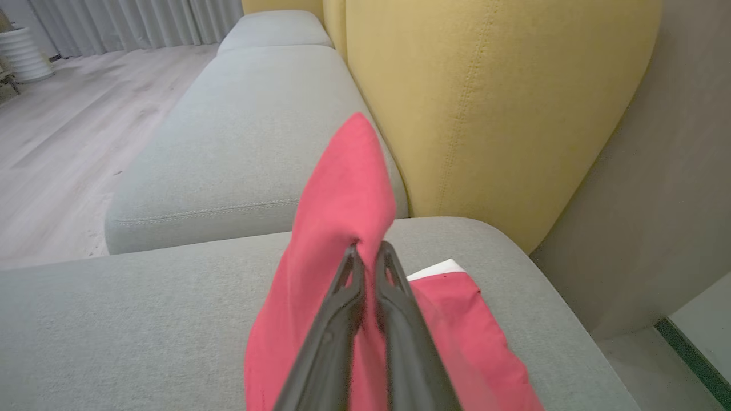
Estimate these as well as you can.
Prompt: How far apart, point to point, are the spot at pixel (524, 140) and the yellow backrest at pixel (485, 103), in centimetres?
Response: The yellow backrest at pixel (485, 103) lies at a distance from the spot at pixel (524, 140) of about 9.3 cm.

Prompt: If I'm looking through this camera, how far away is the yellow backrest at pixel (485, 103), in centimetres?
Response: Along the camera's viewing axis, the yellow backrest at pixel (485, 103) is 37.1 cm out.

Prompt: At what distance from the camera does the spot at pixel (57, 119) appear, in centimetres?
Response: Relative to the camera, the spot at pixel (57, 119) sits at a depth of 155.8 cm.

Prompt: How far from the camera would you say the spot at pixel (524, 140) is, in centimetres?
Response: Along the camera's viewing axis, the spot at pixel (524, 140) is 41.2 cm out.

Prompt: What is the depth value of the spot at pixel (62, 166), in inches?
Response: The spot at pixel (62, 166) sits 46.9 in from the camera.

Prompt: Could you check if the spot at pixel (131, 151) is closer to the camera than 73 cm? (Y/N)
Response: N

